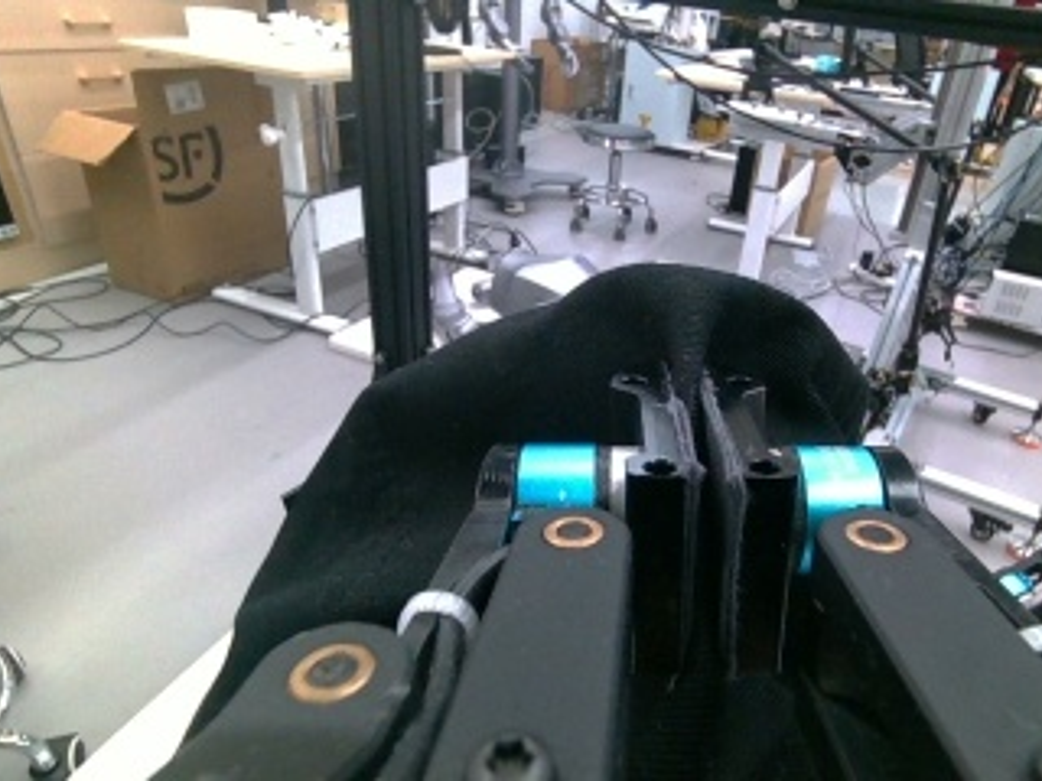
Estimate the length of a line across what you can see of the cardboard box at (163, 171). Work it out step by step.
Real span: about 63.1 cm
Edges: (148, 74), (184, 299)
Span in the image = sqrt((184 - 148)^2 + (299 - 74)^2) = 228 px
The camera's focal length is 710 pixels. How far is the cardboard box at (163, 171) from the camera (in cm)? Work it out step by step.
Depth = focal length * real span / span in the image = 710 * 63.1 / 228 = 196.5 cm
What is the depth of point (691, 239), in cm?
329.6
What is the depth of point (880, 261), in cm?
315.9
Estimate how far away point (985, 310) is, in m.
2.704
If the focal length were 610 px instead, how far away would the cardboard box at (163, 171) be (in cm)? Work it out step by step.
Depth = focal length * real span / span in the image = 610 * 63.1 / 228 = 168.8 cm
